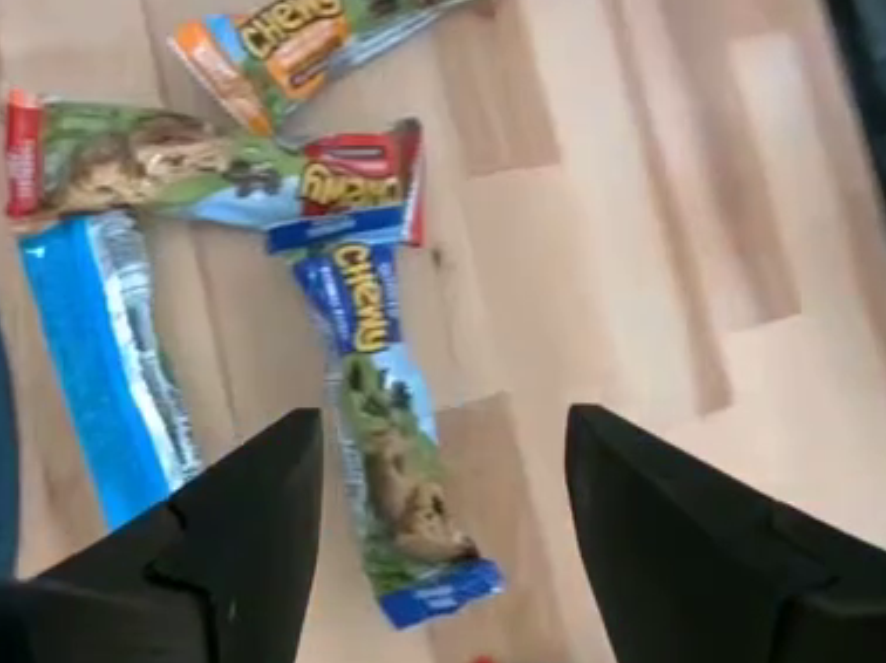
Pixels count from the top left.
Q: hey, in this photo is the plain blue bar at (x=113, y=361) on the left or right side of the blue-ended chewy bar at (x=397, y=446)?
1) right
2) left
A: 2) left
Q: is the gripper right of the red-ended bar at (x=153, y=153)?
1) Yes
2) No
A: 1) Yes
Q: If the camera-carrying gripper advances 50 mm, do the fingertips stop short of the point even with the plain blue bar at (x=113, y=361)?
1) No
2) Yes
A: 2) Yes
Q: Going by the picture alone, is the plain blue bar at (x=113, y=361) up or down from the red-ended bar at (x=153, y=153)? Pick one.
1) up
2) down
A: 2) down
